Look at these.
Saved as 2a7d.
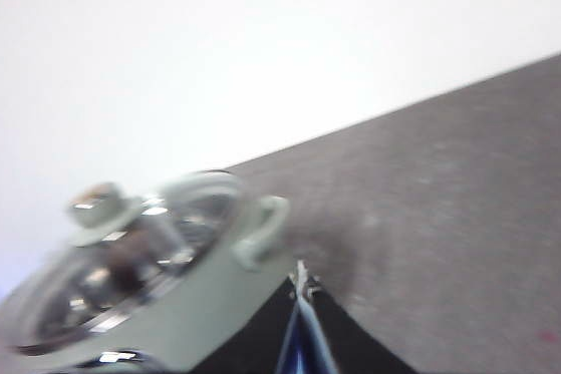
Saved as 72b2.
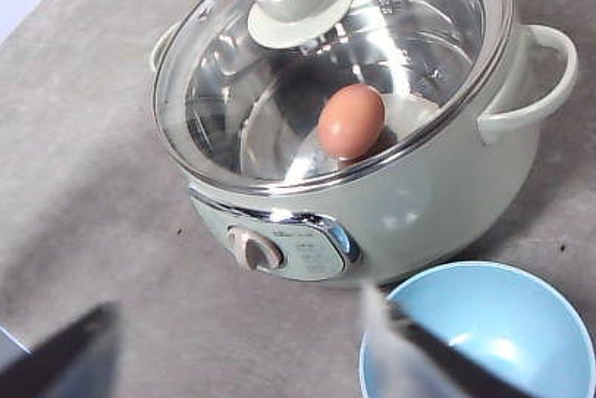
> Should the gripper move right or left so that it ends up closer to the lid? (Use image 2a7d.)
left
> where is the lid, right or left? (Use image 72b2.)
right
